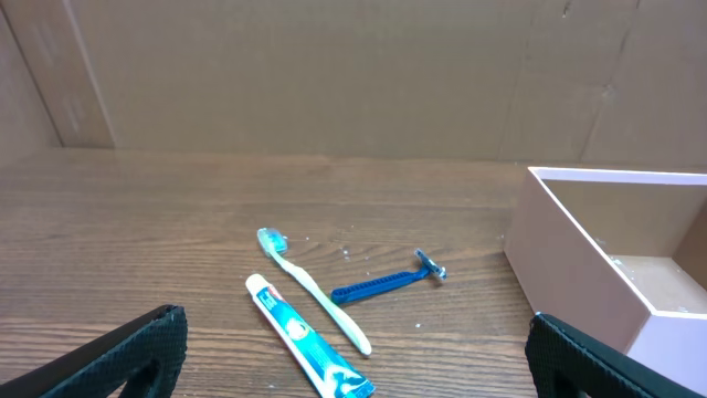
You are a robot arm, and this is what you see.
the blue razor at (357, 292) ahead of fingertips along the tool axis:
0.184 metres.
fingertips to the toothbrush at (271, 239) along approach axis:
0.257 metres.
the toothbrush at (271, 239) lateral offset from jaws:
0.090 metres to the left.
end effector lateral offset to the blue razor at (357, 292):
0.002 metres to the right.
